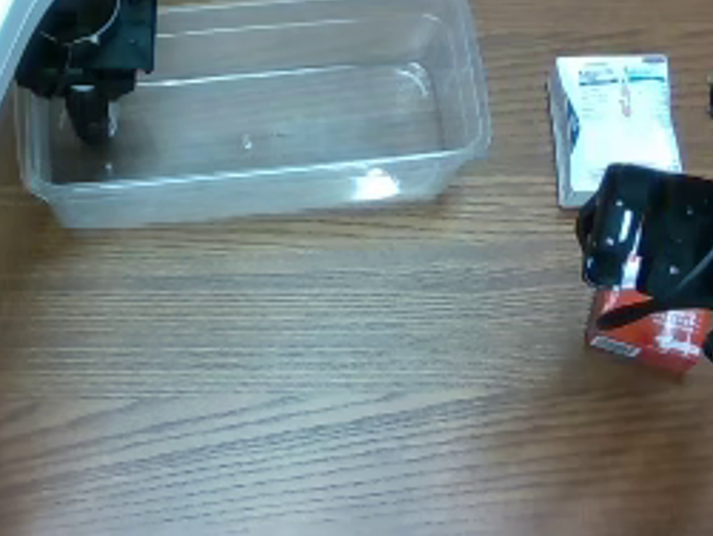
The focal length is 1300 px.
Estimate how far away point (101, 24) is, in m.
0.773
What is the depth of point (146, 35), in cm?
80.3
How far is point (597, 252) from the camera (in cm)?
68.8
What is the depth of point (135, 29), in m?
0.805
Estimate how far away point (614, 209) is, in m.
0.688
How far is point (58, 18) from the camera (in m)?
0.756
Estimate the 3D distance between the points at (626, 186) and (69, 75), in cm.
33.6
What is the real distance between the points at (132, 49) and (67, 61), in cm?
4.1
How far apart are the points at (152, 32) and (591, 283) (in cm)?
30.2
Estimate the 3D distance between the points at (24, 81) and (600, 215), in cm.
35.6
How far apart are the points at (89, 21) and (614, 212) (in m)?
0.314
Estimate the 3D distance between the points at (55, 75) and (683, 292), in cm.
38.6
